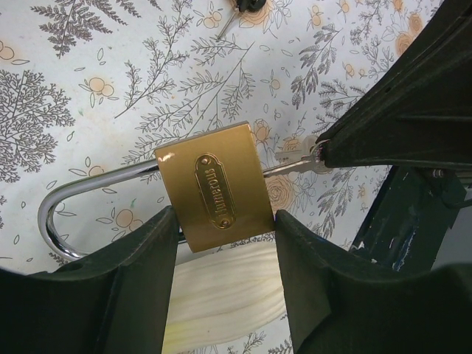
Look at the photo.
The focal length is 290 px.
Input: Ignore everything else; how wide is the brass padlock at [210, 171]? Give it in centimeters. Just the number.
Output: 4.5
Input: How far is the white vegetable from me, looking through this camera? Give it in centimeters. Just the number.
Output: 19.0
